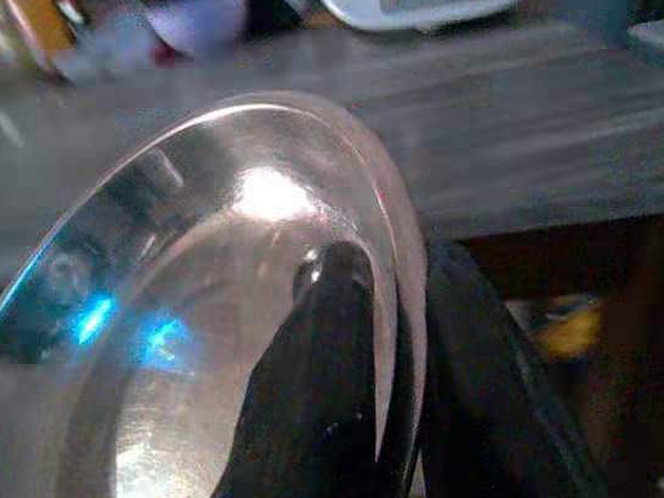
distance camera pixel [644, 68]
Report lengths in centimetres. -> 34.8 centimetres
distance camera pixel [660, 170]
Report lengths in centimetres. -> 24.4 centimetres
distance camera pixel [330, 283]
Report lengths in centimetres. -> 7.9 centimetres
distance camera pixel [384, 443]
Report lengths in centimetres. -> 7.1 centimetres
